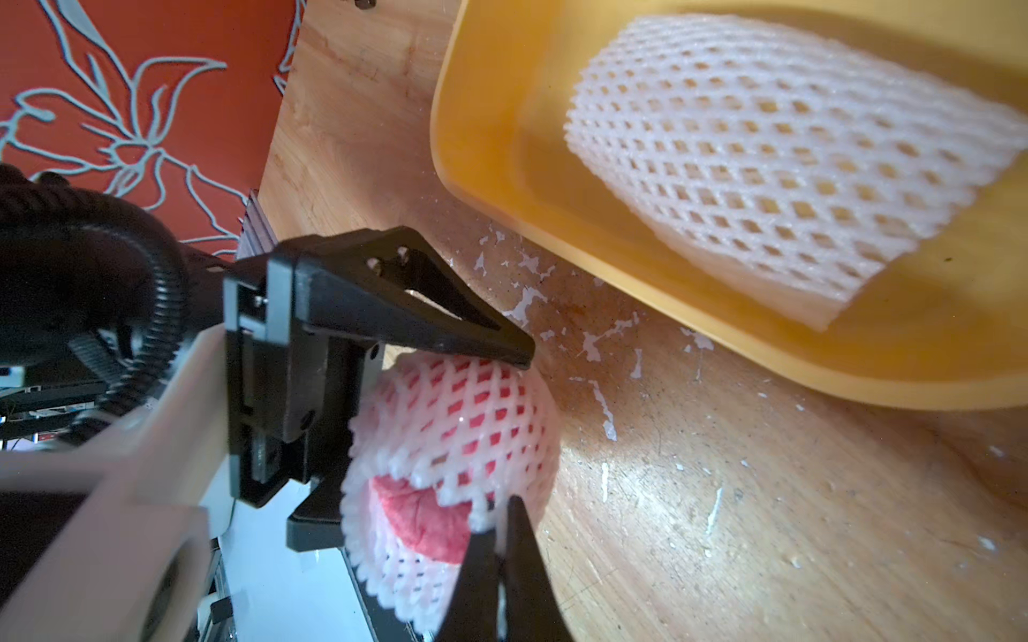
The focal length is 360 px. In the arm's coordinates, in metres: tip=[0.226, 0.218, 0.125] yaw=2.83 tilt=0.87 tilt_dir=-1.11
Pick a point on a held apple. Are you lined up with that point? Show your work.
Held apple: pixel (423, 522)
Where the gripper would land if lowered straight down: (647, 444)
Error right in the picture ~ -0.025 m
Error up in the picture ~ -0.006 m
Picture right, in the arm's axes = (cos(yaw), sin(yaw)) = (cos(2.83), sin(2.83)) = (-0.952, 0.307)
Picture up, in the arm's axes = (-sin(yaw), cos(yaw)) = (-0.307, -0.952)
Move = error right * picture right + error up * picture up = -0.025 * (-0.952, 0.307) + (-0.006) * (-0.307, -0.952) = (0.026, -0.002) m
Target = tip + move = (0.226, 0.218) + (0.026, -0.002) = (0.252, 0.216) m
Distance to move = sqrt(0.026**2 + (-0.002)**2) = 0.026 m
Lined up (within 0.02 m)? 0.026 >= 0.02, so no
